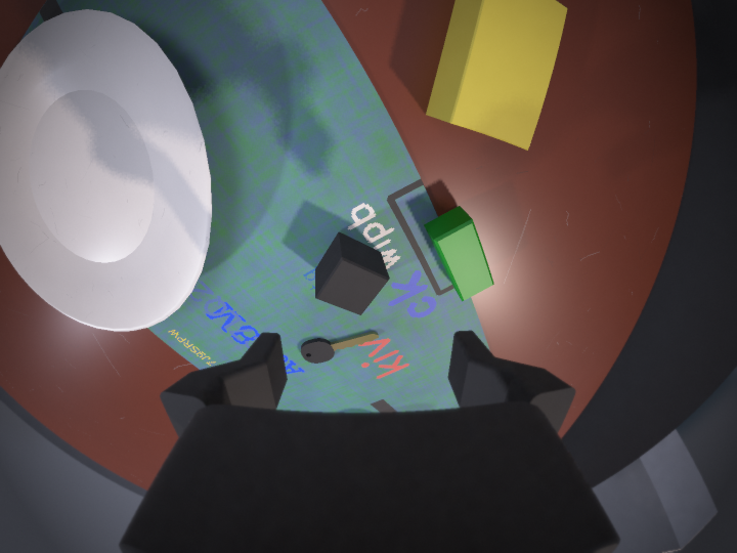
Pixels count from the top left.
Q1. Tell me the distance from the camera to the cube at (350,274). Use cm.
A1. 14.5

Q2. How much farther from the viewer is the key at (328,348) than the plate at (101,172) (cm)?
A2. 9.8

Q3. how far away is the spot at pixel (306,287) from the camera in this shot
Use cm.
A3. 18.0

